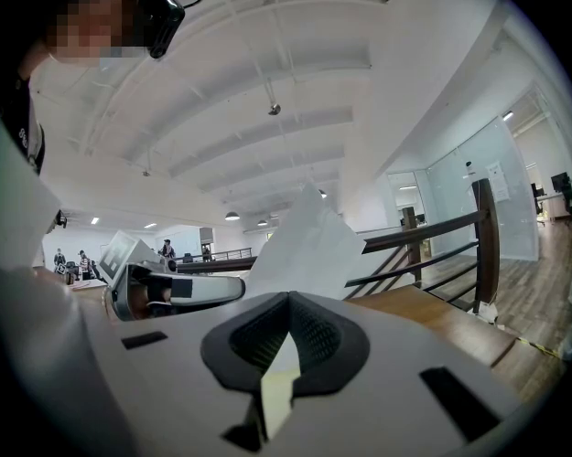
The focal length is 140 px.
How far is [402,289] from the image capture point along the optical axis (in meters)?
0.563

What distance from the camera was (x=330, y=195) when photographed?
570.4 cm

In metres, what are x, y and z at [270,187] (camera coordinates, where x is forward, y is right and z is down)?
(5.341, -0.619, -1.611)

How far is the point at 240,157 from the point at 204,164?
45.29 inches

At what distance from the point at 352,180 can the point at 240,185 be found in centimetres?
394.7

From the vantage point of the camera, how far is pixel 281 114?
8.402 feet

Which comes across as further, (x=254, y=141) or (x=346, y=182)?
(x=346, y=182)

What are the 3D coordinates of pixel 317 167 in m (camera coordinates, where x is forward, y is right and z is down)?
(4.497, 1.073, -2.109)

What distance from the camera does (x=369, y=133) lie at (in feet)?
7.354

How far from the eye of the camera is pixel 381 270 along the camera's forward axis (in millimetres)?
1950

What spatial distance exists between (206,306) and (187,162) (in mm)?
4834

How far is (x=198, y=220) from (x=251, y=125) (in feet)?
13.454

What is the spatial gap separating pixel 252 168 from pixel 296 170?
4.877 ft

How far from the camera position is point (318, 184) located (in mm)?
5259

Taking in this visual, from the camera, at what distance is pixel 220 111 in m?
2.133

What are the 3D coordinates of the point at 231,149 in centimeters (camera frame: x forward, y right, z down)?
(334.1, -150.8, -215.2)

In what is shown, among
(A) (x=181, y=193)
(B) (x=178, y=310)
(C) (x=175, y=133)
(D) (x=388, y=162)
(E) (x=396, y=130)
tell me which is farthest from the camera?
(A) (x=181, y=193)

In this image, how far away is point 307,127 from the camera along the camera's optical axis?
2982mm

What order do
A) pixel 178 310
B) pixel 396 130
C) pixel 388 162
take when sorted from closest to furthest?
pixel 178 310
pixel 396 130
pixel 388 162

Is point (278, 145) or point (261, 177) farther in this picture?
point (261, 177)

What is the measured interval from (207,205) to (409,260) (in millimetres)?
6527

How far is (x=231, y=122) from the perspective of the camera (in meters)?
2.514

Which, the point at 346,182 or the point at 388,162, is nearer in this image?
the point at 388,162
